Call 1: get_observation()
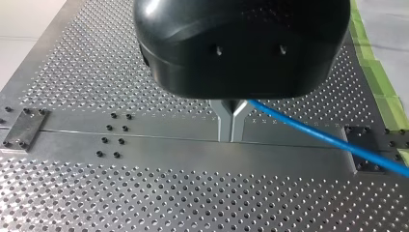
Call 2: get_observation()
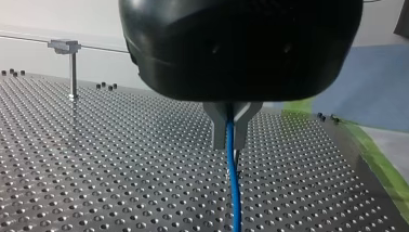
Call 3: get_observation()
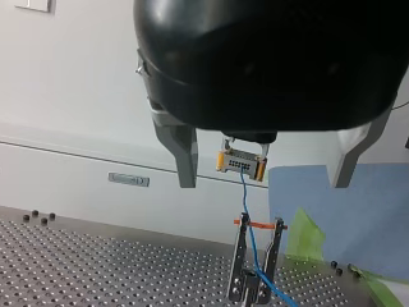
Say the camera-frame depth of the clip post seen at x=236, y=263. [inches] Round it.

11 inches

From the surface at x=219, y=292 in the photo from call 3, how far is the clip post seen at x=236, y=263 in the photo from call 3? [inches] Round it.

10 inches

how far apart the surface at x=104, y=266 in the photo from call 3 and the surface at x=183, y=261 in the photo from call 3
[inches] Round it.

5 inches

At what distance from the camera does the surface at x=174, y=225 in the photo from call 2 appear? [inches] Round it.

12 inches

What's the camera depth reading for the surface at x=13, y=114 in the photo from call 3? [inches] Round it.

55 inches

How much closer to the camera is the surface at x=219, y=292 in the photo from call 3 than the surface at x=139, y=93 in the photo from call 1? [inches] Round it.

4 inches

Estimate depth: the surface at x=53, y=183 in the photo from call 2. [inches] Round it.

14 inches

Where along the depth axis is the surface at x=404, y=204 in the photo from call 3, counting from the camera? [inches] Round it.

37 inches

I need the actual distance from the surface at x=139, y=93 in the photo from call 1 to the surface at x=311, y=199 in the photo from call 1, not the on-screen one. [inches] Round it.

15 inches

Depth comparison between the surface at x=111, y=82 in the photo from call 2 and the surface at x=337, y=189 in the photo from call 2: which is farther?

The surface at x=111, y=82 in the photo from call 2

